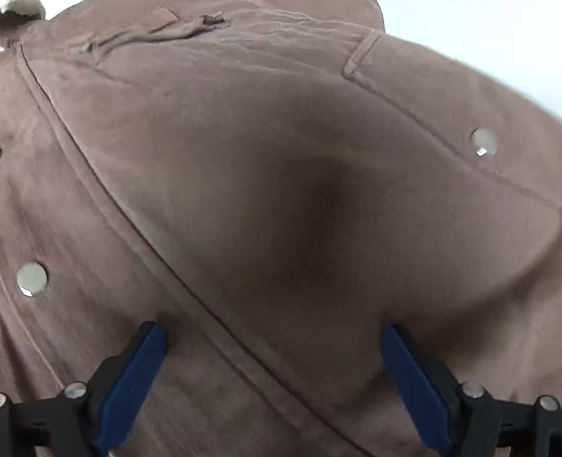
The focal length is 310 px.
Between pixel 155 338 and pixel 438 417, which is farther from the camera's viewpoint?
pixel 155 338

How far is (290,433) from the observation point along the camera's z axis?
98mm

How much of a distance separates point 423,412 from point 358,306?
57 mm

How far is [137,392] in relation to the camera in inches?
3.05

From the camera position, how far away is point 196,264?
0.130m

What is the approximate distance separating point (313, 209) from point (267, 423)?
0.314 feet

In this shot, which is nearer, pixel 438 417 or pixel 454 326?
pixel 438 417

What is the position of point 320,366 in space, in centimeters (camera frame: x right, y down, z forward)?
(1.6, 5.4, 11.2)

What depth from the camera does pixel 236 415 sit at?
100 millimetres

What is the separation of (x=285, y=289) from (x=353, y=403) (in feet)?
0.183

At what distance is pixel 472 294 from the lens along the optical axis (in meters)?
0.126

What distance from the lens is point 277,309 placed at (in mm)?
122

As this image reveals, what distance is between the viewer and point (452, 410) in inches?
2.43

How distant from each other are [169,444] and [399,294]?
115 millimetres

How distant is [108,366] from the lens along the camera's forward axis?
0.076 m

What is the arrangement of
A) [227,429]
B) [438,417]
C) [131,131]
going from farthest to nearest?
[131,131] → [227,429] → [438,417]

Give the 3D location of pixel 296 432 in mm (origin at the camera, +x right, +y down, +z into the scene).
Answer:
(7, 77, 98)

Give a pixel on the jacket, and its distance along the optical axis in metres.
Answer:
[265,211], 0.143 metres
